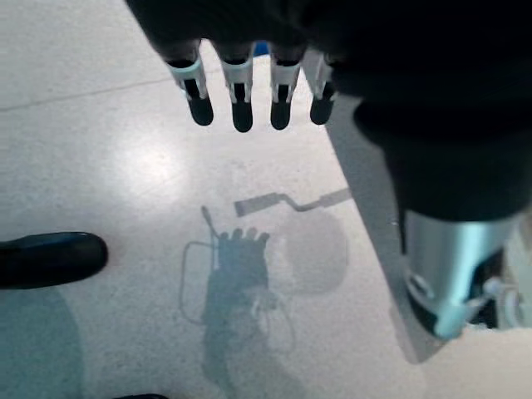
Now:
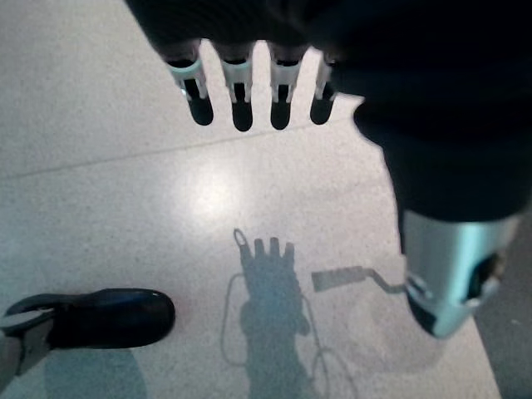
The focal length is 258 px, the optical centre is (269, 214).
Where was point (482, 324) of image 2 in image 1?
[371, 229]
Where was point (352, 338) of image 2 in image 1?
[272, 251]
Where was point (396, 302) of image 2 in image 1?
[304, 218]
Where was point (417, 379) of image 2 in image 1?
[324, 275]
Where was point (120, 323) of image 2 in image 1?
[52, 262]
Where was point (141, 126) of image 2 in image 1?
[40, 72]
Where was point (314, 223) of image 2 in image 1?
[232, 160]
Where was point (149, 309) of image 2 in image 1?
[79, 246]
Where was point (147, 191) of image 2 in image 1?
[57, 138]
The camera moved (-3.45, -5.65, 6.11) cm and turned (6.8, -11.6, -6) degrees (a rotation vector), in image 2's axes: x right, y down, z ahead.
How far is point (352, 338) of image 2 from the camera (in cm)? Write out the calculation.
Same point in image 1: (272, 251)
Lens distortion: small
Without the rotation = (272, 251) rotated by (-6.8, 11.6, 6) degrees = (320, 287)
Shift in y = 287 − 338 = -51 px
Pixels from centre = 287 − 214 = 73 px
Depth = (focal length × move down − pixels from centre × move ahead) ÷ shift = (258 × (-5.65) − 73 × 6.11) ÷ (-51) = (-1457.7 − 446.03) ÷ (-51) = -1903.73 ÷ (-51) = 37.3 cm
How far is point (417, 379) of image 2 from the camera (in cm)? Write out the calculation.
Same point in image 1: (324, 275)
Lens distortion: small
Without the rotation = (324, 275) rotated by (-6.8, 11.6, 6) degrees = (376, 323)
Shift in y = 323 − 379 = -56 px
Pixels from centre = 323 − 214 = 109 px
Depth = (focal length × move down − pixels from centre × move ahead) ÷ shift = (258 × (-5.65) − 109 × 6.11) ÷ (-56) = (-1457.7 − 665.99) ÷ (-56) = -2123.69 ÷ (-56) = 37.9 cm
